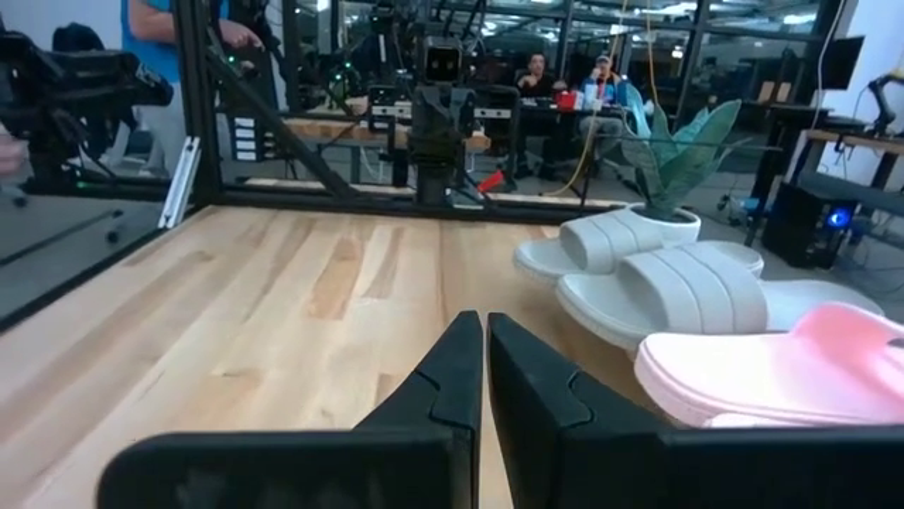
Looking at this frame, how far are the fingertips from the broad strap @ (601,238), in inches? -> About 14.2 inches
From the wrist camera, does the slide @ (680,289) show up left or right of the gripper? -> Right
Would the hand remain short of the slide @ (680,289) following a 17 inches forward move along its axis? Reply YES or NO. -> NO
